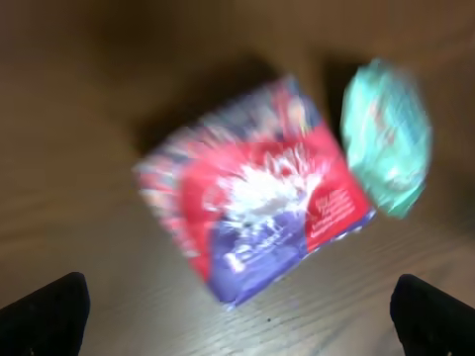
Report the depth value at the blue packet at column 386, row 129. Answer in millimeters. Roughly 263 mm from the viewpoint.
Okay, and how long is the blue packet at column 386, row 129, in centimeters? I'd put the blue packet at column 386, row 129 at 13.0 cm.
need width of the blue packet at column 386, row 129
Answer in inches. I'd put it at 3.0 in.
